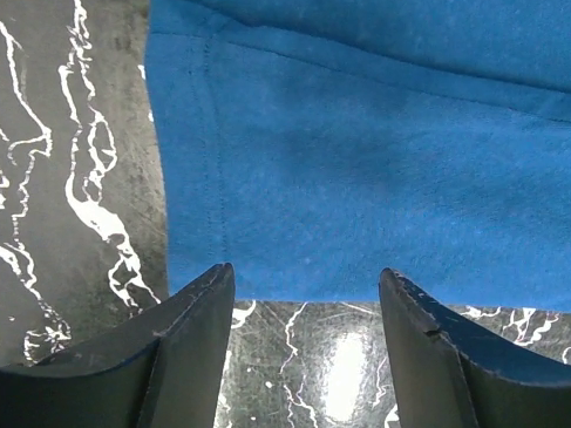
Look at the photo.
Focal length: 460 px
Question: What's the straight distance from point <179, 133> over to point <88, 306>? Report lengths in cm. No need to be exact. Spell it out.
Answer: twelve centimetres

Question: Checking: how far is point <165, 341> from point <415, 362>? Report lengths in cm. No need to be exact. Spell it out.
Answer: five centimetres

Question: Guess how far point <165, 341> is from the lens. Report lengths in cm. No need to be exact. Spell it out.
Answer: nine centimetres

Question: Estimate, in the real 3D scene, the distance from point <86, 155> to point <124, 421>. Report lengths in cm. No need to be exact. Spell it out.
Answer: seventeen centimetres

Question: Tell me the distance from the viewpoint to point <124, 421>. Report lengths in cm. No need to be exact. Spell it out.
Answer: seven centimetres

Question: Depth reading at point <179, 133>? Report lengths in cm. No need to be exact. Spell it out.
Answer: nineteen centimetres

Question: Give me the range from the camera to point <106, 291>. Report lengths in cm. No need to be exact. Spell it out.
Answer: twenty-four centimetres

